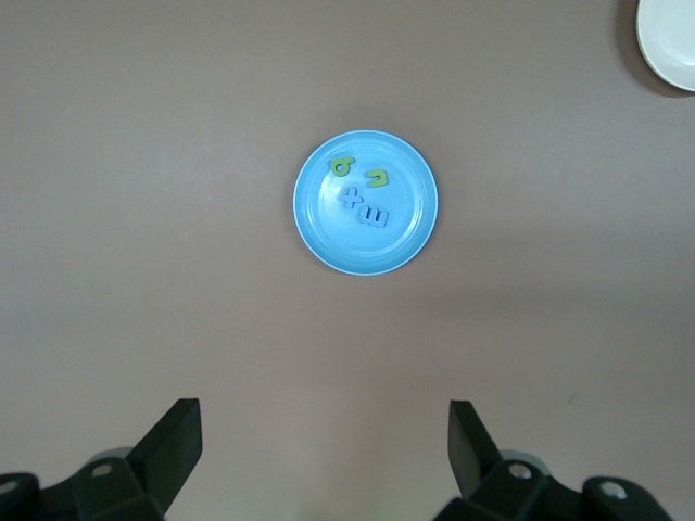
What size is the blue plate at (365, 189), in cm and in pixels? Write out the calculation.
Real size ≈ 19.9 cm
Opposite edges: (365, 130), (365, 275)
Size in pixels = 275 − 130 = 145 px
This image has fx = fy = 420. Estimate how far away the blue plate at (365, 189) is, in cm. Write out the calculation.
Distance from the camera = focal length × real size ÷ size in pixels = 420 × 19.9 ÷ 145 = 57.6 cm
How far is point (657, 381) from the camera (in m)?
0.642
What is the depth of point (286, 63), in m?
0.575
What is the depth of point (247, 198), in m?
0.606
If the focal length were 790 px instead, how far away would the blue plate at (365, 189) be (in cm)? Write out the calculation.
Distance from the camera = focal length × real size ÷ size in pixels = 790 × 19.9 ÷ 145 = 108.4 cm
